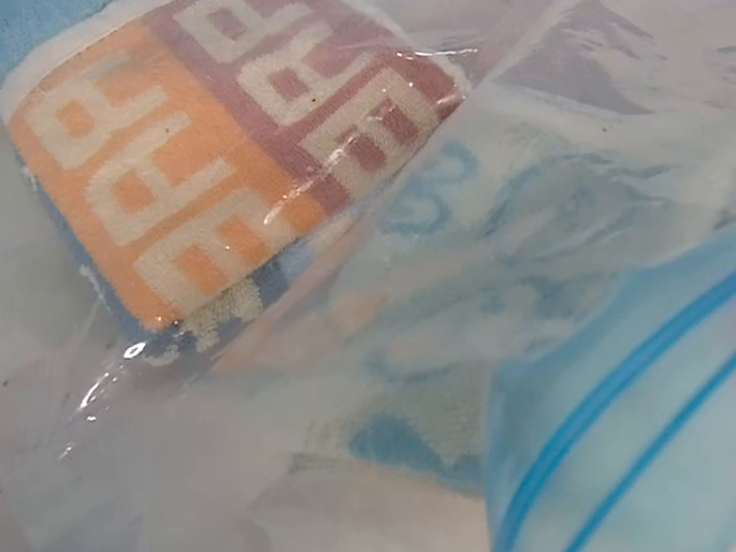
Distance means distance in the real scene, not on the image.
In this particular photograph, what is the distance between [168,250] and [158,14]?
0.101 metres

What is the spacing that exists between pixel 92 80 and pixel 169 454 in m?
0.136

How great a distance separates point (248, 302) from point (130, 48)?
0.354 feet

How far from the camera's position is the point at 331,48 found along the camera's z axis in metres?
0.295

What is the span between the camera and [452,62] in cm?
29.8

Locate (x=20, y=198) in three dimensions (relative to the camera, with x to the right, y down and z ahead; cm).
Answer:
(-13.0, -3.0, 31.1)

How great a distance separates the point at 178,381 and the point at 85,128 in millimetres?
95

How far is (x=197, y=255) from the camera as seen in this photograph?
0.879ft

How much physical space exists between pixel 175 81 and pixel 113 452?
12.8 cm

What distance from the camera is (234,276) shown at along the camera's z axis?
0.265 meters

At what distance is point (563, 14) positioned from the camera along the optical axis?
303 millimetres

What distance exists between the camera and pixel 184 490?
10.58 inches

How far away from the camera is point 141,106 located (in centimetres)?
28.9

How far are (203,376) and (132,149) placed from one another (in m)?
0.082

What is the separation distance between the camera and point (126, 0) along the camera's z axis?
31.6 centimetres

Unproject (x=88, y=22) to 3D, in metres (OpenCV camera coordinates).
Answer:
(-0.110, -0.097, 0.314)

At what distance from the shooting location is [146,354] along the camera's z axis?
0.932ft

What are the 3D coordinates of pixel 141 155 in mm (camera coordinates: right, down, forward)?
(-79, -42, 282)
